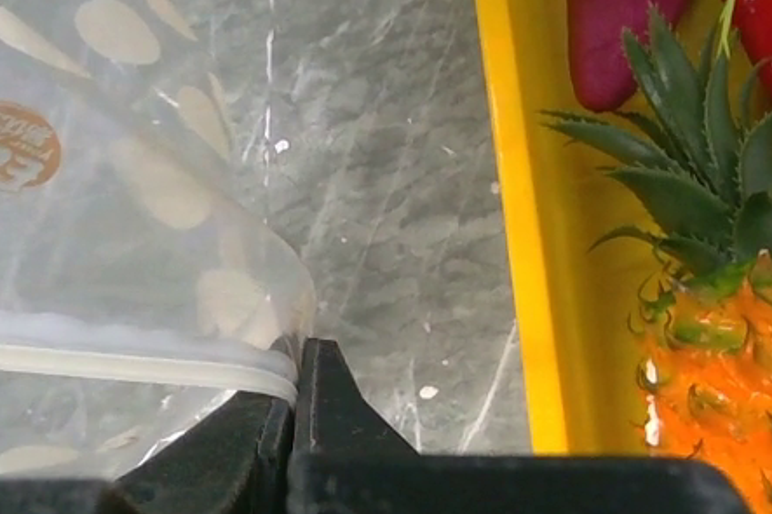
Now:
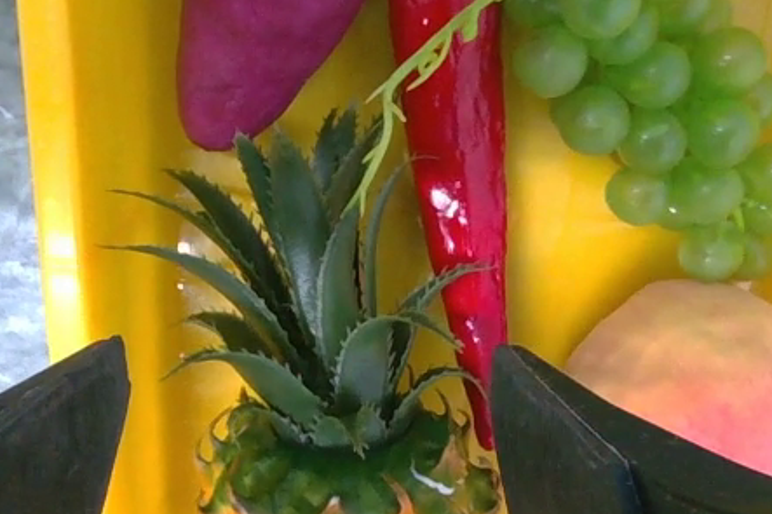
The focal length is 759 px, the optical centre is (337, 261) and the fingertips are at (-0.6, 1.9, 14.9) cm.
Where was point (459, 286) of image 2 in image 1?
out of view
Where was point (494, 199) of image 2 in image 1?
out of view
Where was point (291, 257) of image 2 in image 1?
[678, 115]
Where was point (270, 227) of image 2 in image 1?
[658, 107]
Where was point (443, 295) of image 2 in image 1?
out of view
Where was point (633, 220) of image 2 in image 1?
out of view
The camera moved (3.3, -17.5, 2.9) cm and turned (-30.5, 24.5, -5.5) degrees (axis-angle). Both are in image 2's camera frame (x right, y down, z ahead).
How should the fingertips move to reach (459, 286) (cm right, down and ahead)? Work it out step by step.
Match in image 1: out of view, so can't triangulate
Depth ≈ 22.7 cm
Right of the camera = (x − centre x) × depth / focal length = (459 − 337) × 22.7 / 759 = 3.6 cm
Down from the camera = (y − centre y) × depth / focal length = (286 − 261) × 22.7 / 759 = 0.7 cm
Offset = (right, down, depth) − fingertips = (3.6, 0.7, 22.7) − (-0.6, 1.9, 14.9) = (4.2, -1.2, 7.8) cm
Is that point where the fingertips would close? no
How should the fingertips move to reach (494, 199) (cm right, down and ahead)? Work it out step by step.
Match in image 1: out of view, so can't triangulate
Depth ≈ 22.3 cm
Right of the camera = (x − centre x) × depth / focal length = (494 − 337) × 22.3 / 759 = 4.6 cm
Down from the camera = (y − centre y) × depth / focal length = (199 − 261) × 22.3 / 759 = -1.8 cm
Offset = (right, down, depth) − fingertips = (4.6, -1.8, 22.3) − (-0.6, 1.9, 14.9) = (5.2, -3.7, 7.4) cm
Is that point where the fingertips would close? no
